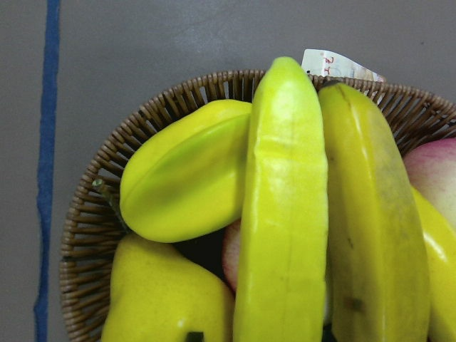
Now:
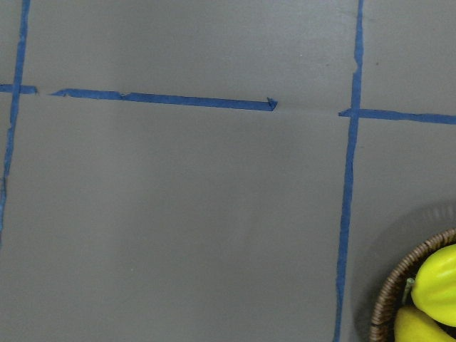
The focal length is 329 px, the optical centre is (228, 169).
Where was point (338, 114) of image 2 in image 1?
out of view
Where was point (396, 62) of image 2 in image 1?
out of view
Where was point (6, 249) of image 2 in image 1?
out of view
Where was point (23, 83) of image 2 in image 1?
out of view
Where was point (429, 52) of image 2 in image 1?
out of view
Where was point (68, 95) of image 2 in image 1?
out of view
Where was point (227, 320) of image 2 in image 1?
out of view
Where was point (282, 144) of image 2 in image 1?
out of view
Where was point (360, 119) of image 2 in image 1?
out of view
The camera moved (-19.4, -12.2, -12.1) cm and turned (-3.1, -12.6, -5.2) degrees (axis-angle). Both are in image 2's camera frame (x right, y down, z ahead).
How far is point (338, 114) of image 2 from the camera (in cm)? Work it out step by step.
In image 1: out of view, so can't triangulate
Depth ≈ 36.8 cm
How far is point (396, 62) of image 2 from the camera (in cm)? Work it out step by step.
In image 1: out of view, so can't triangulate
Depth ≈ 36.7 cm
